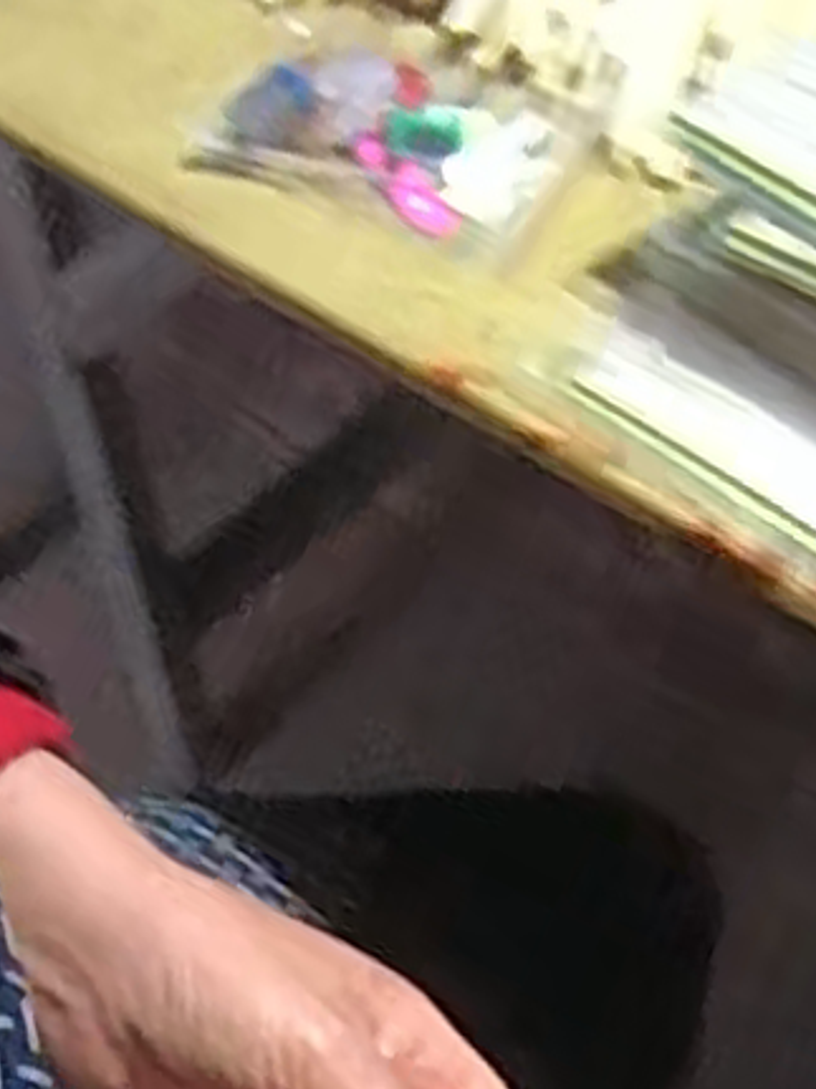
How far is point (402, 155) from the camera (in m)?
0.511
